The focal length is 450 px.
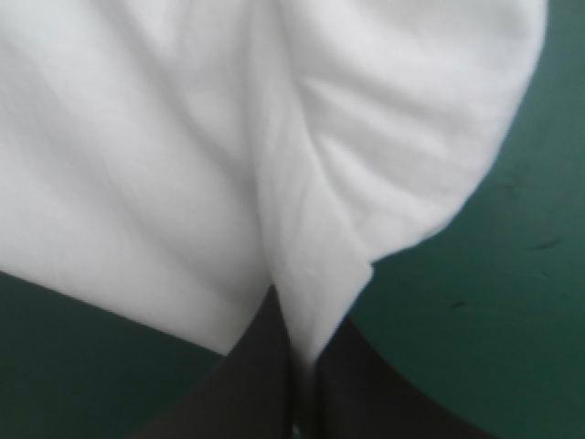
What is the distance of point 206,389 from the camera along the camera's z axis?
0.073m

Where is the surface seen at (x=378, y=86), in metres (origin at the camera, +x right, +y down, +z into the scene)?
(0.024, -0.031, 0.125)

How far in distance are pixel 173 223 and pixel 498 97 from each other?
0.102 meters

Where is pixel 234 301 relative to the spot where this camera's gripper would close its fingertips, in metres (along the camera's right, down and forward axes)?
(-0.020, 0.002, 0.027)

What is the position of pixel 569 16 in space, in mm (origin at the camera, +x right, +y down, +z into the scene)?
(71, -46, 117)

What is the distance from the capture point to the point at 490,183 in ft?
0.437

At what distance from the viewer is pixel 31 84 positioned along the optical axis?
0.432 feet

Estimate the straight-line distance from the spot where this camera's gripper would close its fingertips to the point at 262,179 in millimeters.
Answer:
41

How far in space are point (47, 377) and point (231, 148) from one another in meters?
0.115

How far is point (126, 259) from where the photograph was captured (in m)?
0.147

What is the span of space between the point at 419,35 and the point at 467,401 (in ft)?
0.404

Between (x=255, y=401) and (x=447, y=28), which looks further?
(x=447, y=28)

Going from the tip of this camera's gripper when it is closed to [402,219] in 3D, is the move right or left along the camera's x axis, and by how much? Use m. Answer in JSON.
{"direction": "right", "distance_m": 0.032}

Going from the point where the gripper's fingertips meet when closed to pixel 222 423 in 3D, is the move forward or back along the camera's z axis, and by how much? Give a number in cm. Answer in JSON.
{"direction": "back", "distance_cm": 6.0}

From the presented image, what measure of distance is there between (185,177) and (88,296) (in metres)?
0.054

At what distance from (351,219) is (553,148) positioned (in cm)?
6.0

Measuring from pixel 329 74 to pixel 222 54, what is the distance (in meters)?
0.031

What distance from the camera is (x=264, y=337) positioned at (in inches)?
3.56

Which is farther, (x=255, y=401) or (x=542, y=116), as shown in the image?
(x=542, y=116)

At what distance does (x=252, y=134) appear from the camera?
13.2 cm

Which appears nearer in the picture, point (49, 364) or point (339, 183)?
point (339, 183)

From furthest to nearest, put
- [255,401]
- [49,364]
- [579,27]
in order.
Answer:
1. [49,364]
2. [579,27]
3. [255,401]

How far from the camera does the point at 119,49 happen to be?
12.9 cm

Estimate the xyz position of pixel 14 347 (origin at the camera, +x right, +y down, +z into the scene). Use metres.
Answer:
(-0.101, 0.055, 0.167)

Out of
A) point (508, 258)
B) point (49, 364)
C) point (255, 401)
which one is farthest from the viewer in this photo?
point (49, 364)

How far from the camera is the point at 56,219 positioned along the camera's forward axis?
0.144m

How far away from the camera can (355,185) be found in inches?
5.29
